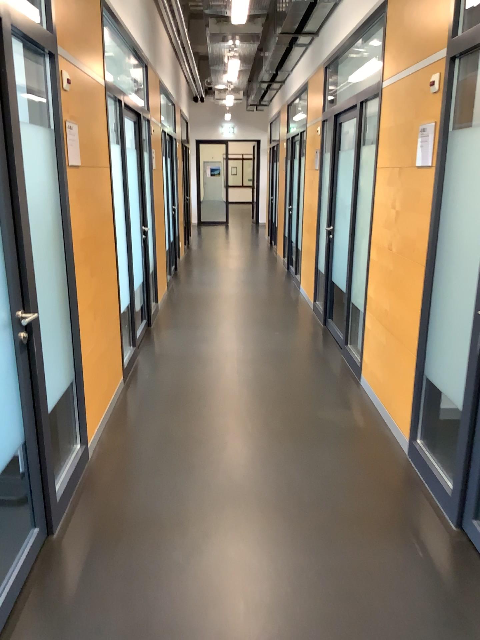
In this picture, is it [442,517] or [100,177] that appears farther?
[100,177]

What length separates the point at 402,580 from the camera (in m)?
2.09

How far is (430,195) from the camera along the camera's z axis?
2660 millimetres

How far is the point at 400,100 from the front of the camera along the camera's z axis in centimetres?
300

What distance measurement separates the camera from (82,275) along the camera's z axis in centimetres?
302

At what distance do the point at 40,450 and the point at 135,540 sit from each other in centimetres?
58

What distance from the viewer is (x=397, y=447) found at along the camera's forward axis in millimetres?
3092

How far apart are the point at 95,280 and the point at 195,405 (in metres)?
1.11

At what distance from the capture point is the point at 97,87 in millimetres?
3139

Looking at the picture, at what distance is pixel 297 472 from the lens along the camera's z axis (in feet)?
9.29

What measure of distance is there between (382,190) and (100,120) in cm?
178

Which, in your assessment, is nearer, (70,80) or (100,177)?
(70,80)

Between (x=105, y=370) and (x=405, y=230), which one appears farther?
(x=105, y=370)

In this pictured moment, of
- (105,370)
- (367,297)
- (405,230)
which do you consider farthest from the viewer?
(367,297)

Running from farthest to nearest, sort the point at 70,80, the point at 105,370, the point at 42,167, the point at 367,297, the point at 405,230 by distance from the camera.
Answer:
the point at 367,297 → the point at 105,370 → the point at 405,230 → the point at 70,80 → the point at 42,167

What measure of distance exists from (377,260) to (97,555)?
2.33 metres

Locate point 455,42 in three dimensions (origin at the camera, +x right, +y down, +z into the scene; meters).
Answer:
(0.98, -1.23, 2.39)

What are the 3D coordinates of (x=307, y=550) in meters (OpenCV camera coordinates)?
(0.29, 1.01, 2.25)

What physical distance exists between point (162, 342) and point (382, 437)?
2.42m

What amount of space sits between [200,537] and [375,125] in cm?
282

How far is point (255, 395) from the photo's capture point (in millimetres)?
3809

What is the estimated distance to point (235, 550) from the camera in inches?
88.3

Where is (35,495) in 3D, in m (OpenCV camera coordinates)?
(-0.86, 0.77, 2.24)
